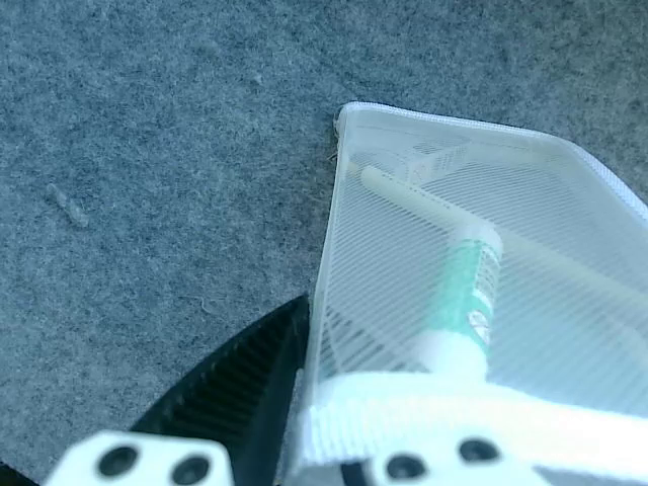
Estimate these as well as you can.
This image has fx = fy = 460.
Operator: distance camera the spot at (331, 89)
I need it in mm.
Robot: 239 mm
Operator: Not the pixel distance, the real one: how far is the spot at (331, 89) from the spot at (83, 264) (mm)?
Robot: 163 mm
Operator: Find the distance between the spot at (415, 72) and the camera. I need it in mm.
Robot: 246 mm
